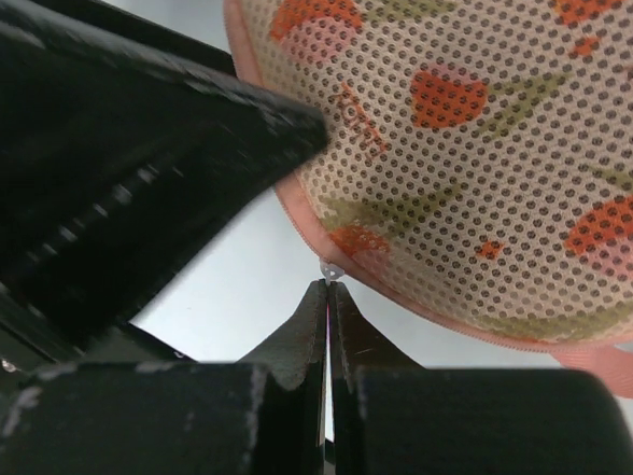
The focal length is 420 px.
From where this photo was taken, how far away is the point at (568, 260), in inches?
I'd estimate 4.2 inches.
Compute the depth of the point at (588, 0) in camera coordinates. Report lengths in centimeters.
Around 10.4 centimeters.
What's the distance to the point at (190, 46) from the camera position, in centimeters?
14.7 centimeters.
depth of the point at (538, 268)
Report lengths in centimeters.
I'd estimate 11.1 centimeters.
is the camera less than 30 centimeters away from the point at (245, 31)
Yes.
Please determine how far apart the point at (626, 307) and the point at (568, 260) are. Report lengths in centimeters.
1.9 centimeters
